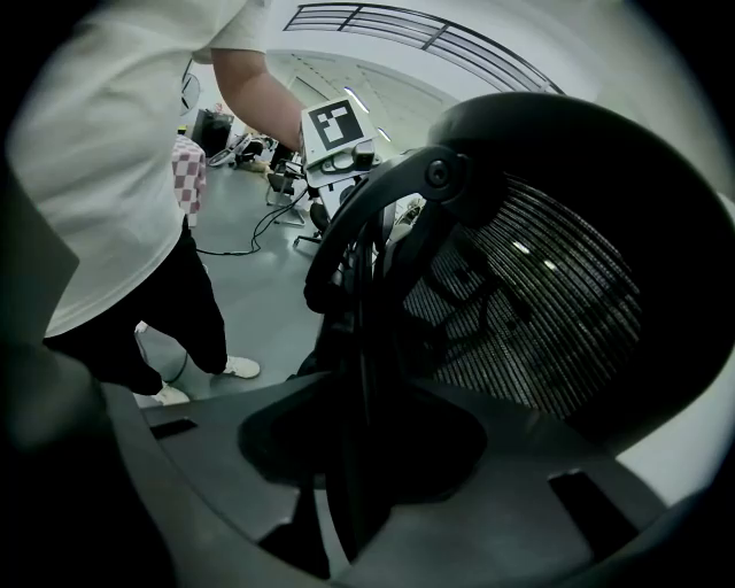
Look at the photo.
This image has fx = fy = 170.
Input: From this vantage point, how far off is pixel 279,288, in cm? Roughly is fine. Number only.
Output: 132
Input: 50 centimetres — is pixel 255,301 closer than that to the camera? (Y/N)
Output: N
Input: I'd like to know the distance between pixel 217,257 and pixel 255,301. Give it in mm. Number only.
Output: 536
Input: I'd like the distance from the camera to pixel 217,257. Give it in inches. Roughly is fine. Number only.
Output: 45
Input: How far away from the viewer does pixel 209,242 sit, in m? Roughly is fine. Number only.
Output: 1.17
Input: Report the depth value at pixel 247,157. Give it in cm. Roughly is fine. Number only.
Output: 229
